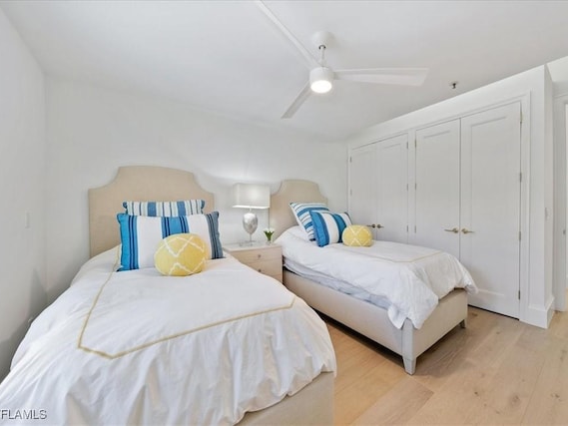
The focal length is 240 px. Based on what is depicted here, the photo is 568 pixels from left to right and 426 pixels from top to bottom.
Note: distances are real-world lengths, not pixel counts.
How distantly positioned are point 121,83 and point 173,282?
6.61 ft

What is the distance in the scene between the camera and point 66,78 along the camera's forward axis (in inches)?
84.6

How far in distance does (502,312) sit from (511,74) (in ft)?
7.46

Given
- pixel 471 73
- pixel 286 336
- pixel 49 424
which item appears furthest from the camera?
pixel 471 73

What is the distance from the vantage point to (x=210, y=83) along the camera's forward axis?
7.24 feet

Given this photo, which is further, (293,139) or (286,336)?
(293,139)

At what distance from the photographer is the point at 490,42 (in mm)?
1614

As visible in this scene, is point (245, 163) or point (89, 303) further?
point (245, 163)

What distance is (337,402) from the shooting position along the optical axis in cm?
140

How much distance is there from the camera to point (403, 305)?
155cm

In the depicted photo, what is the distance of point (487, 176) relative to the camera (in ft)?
7.79

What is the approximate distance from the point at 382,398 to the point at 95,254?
8.26 feet

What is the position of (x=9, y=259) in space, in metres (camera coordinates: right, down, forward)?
(-1.59, 0.27, 1.48)

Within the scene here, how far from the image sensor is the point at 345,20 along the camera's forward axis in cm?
144

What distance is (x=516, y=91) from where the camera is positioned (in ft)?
7.13

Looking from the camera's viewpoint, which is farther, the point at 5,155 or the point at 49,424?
the point at 5,155

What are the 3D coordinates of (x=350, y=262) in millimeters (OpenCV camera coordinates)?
(572, 419, 1968)

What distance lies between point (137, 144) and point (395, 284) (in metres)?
2.65

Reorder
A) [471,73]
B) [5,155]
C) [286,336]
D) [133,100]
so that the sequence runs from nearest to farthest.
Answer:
[286,336]
[5,155]
[471,73]
[133,100]

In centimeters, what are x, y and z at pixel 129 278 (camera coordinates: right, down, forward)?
(-83, 36, 134)

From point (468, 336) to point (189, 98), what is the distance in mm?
3458

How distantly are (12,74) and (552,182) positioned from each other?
441 cm

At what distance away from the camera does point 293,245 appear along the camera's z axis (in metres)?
2.67
